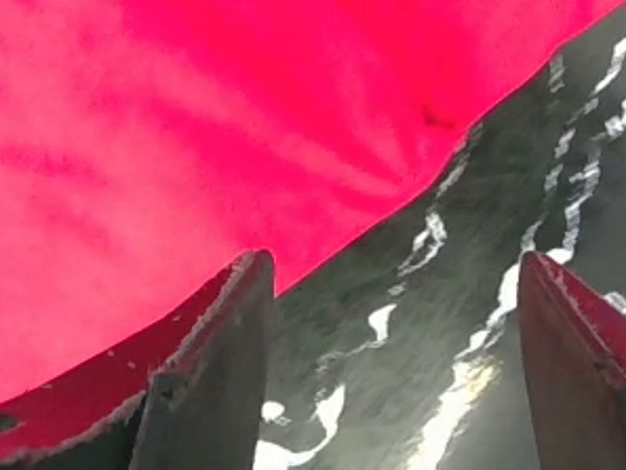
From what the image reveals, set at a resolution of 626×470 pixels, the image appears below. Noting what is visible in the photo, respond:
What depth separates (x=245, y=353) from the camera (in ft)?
0.421

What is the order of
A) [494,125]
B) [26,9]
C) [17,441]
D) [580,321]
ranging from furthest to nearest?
[494,125]
[26,9]
[580,321]
[17,441]

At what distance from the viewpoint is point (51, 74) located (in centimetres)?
23.5

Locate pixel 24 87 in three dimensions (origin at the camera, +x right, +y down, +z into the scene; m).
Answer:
(-0.079, -0.041, 0.235)

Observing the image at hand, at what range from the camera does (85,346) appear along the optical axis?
0.246 m

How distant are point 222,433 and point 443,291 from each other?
6.95 inches

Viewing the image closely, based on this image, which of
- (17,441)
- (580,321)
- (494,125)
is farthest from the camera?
(494,125)

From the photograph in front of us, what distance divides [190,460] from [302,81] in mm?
162

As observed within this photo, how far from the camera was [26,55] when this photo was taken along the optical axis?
23.3cm

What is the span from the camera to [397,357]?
28.2 cm

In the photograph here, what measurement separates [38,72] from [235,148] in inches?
2.26

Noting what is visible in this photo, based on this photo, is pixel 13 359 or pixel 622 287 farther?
pixel 622 287

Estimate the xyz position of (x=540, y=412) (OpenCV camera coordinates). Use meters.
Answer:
(0.036, 0.028, 0.131)

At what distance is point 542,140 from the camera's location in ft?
0.901

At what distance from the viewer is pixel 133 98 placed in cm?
23.8

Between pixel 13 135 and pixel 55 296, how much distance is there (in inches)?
1.82

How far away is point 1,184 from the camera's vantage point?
0.238 metres

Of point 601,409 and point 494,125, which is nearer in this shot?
point 601,409

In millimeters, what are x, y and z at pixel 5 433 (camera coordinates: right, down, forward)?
(-27, 17, 77)

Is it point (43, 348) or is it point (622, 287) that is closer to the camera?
point (43, 348)

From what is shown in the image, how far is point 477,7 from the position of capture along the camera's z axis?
255 mm

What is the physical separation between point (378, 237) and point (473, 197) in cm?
3.5

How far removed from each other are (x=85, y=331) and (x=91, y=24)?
8.7 cm
